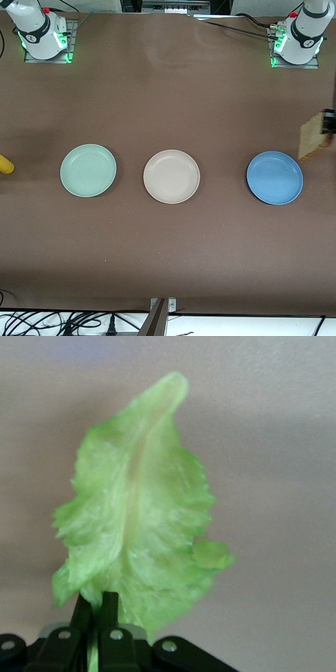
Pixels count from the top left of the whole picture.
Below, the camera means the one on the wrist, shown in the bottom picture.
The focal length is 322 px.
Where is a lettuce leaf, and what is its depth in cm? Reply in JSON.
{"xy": [140, 535], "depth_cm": 15.6}
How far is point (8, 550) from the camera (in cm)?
18.9
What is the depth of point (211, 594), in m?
0.213
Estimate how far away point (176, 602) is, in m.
0.174
